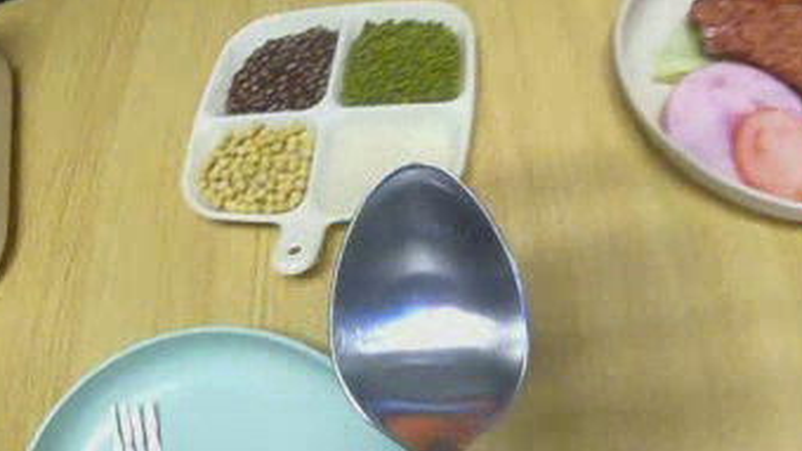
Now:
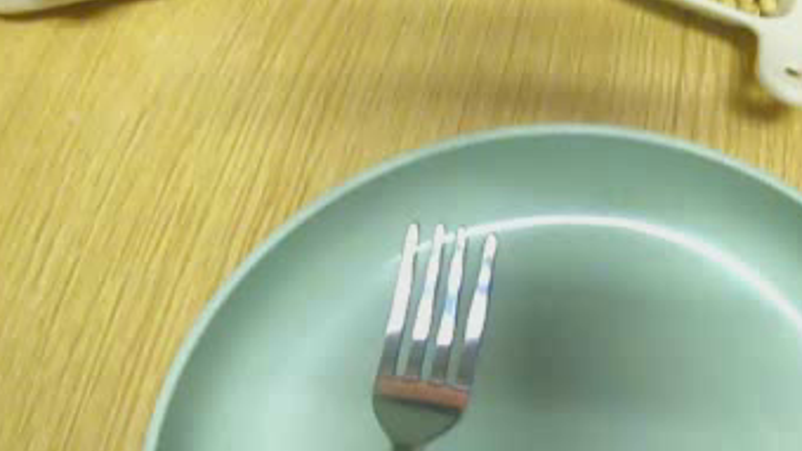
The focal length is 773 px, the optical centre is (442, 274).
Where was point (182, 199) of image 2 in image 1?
[16, 417]
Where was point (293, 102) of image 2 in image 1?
[57, 344]
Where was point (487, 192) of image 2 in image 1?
[141, 378]
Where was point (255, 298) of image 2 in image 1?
out of view
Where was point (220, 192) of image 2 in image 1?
[33, 408]
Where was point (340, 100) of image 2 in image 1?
[78, 339]
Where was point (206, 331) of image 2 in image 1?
out of view
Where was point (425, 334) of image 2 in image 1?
out of view
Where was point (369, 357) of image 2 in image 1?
out of view
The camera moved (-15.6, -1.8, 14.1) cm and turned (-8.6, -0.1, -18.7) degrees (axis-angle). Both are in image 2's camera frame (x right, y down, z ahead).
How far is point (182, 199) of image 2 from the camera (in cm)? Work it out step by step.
Match in image 1: (16, 417)
Lens distortion: too large to triangulate
Estimated depth ~ 22.9 cm
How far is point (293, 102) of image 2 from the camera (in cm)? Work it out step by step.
Match in image 1: (57, 344)
Lens distortion: too large to triangulate
Estimated depth ~ 24.0 cm
